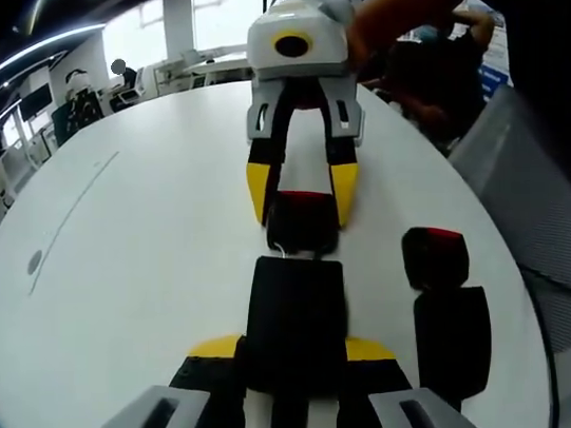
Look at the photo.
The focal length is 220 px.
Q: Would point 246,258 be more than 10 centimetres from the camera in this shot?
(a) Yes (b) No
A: a
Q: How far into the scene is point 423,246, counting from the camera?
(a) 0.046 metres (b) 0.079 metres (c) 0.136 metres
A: c
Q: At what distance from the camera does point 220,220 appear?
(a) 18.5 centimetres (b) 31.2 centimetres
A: a
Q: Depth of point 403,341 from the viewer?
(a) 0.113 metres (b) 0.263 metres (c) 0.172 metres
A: a
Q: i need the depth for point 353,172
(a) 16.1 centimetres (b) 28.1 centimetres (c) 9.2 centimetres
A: a
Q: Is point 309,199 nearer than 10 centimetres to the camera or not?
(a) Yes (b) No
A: b
